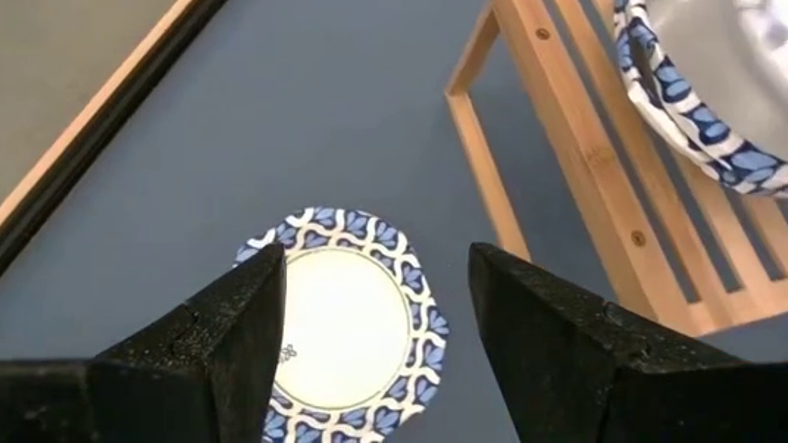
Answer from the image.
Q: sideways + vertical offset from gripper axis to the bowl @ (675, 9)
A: right: 19.4cm, up: 5.7cm
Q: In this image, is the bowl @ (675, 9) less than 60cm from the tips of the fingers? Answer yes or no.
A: yes
